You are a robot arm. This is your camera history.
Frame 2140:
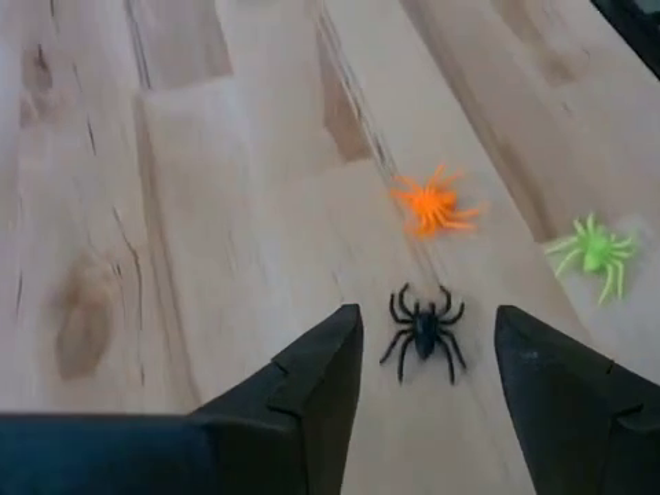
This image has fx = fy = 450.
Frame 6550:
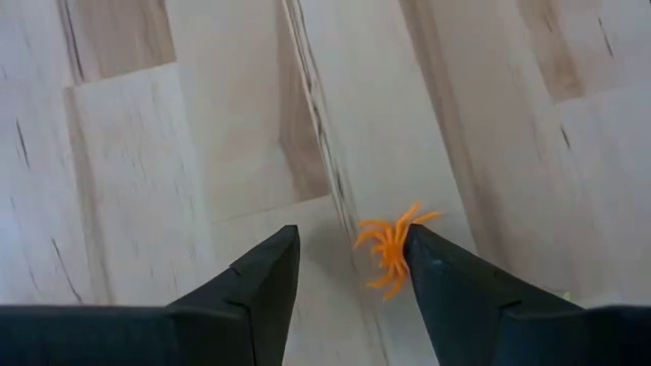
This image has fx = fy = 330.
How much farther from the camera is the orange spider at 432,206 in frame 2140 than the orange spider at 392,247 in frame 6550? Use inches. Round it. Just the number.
2

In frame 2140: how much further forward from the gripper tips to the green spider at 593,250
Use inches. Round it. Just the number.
2

